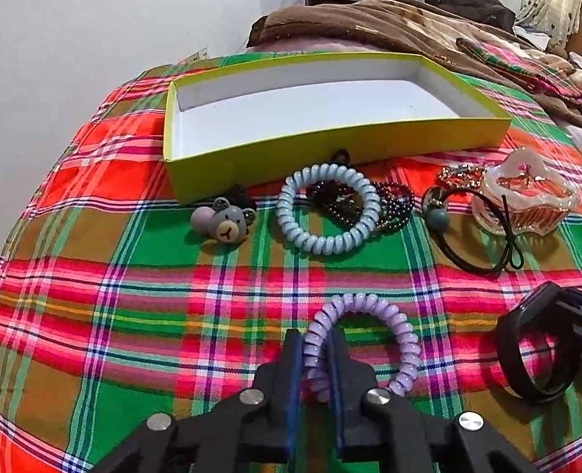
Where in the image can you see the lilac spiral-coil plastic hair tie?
(367, 344)

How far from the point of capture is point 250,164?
0.17 meters

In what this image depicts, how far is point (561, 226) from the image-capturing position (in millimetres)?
162

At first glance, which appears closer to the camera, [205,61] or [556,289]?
[556,289]

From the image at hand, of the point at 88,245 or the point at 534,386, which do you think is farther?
the point at 88,245

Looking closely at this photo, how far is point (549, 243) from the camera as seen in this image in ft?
0.50

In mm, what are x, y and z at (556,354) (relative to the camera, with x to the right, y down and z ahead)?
(142, 61, 105)

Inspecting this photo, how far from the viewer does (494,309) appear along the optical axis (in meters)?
0.13

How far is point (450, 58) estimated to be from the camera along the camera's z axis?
0.51m

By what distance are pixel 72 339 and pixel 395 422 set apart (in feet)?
0.52

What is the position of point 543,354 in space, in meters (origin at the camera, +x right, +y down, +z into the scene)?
(0.132, 0.060, 0.108)

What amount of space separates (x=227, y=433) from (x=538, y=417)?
0.14 meters

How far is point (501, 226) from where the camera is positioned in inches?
6.09

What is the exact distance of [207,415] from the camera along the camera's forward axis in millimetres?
69

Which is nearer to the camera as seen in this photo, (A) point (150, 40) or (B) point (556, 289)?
(B) point (556, 289)

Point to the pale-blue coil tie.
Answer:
(328, 208)

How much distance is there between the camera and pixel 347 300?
12.9 cm

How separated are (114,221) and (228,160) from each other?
0.09 m

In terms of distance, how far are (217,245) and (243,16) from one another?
162.8cm
